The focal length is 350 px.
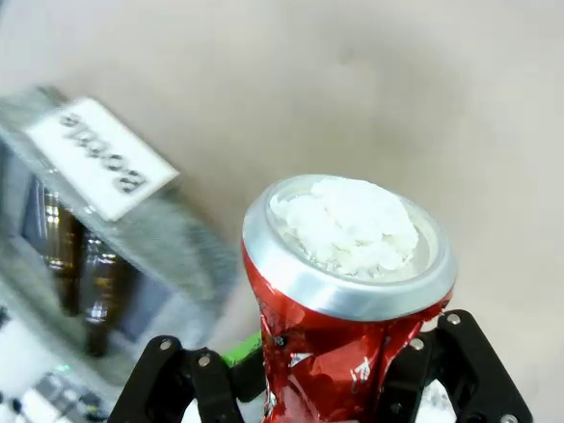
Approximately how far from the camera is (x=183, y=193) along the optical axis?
0.920ft

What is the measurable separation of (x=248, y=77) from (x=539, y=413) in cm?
46.6

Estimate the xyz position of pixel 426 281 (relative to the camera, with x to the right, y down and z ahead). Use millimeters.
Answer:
(38, 18, 85)

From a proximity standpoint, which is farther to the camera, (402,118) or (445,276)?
(402,118)

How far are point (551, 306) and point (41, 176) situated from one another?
16.80 inches

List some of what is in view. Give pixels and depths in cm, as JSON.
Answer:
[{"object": "red can", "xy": [344, 296], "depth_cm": 8.0}]

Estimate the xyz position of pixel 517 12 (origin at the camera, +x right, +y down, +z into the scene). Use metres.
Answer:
(0.160, -0.138, 0.173)

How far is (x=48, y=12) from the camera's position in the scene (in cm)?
24.9

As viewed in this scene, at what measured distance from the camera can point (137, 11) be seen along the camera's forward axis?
234 millimetres

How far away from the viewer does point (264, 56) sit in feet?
0.747

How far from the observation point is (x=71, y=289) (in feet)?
0.963

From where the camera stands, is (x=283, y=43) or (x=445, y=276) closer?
(x=445, y=276)

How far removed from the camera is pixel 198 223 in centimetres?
27.7

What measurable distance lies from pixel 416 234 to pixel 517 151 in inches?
7.10

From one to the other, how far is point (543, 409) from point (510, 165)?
306 millimetres

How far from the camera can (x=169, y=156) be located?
0.272 metres

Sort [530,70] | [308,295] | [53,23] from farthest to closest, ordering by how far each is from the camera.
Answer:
[53,23]
[530,70]
[308,295]

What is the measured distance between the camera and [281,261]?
8.6 cm
